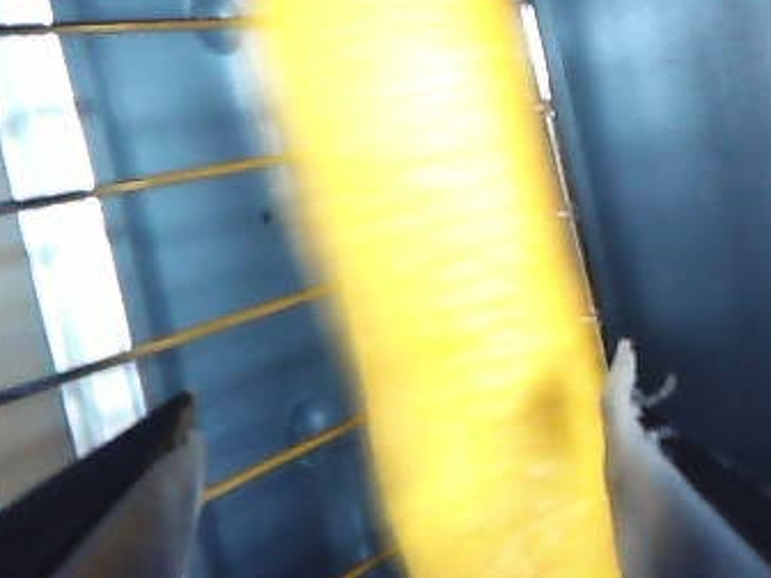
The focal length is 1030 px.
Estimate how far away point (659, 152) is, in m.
0.31
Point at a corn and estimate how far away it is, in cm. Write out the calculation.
Pixel: (450, 365)
Opposite edges: (345, 359), (589, 294)
Size in the image = √((589 − 345)² + (359 − 294)²) = 253 px
Actual size ≈ 4.1 cm
Distance = focal length × actual size ÷ size in the image = 1030 × 4.1 ÷ 253 = 16.7 cm
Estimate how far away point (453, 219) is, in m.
0.16
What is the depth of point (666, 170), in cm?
30.9
